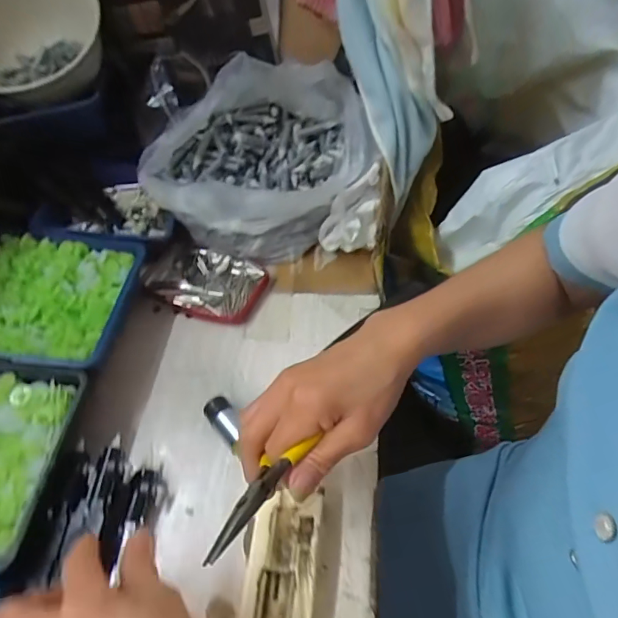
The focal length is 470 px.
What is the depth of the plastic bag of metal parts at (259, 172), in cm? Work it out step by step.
Endpoints: (140, 158), (379, 158)
True span ≈ 25.7 cm
Span in the image = 379 - 140 = 239 px
Distance = focal length × true span / span in the image = 470 × 25.7 / 239 = 50.5 cm
